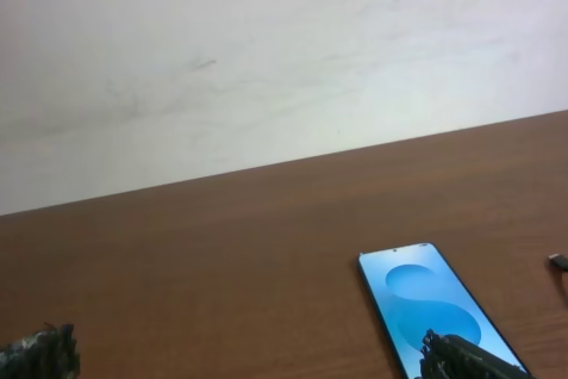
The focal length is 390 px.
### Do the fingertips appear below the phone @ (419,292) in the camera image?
yes

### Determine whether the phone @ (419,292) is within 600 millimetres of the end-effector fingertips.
yes

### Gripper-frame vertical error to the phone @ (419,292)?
127 millimetres down

